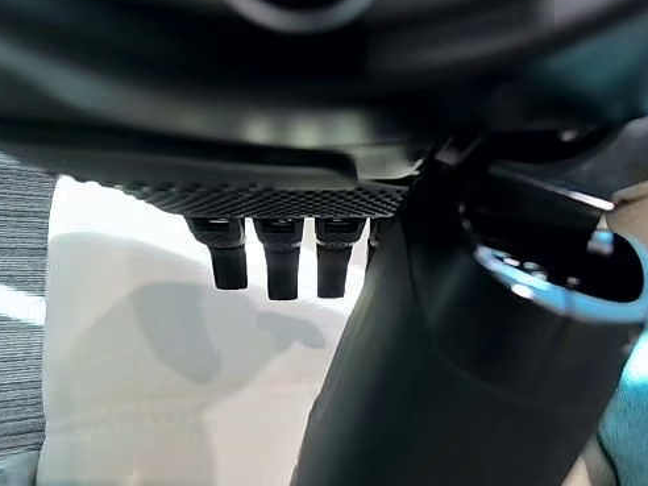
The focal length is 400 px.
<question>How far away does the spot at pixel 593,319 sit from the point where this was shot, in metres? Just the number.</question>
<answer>0.060</answer>
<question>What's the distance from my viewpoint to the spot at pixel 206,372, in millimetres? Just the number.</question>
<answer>223</answer>
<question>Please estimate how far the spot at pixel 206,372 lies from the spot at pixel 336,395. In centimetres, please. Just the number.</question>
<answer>15.3</answer>
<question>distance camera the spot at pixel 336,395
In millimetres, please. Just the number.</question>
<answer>92</answer>
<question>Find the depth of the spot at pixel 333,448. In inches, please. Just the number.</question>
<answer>3.4</answer>
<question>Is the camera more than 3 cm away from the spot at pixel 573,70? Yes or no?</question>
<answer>Yes.</answer>
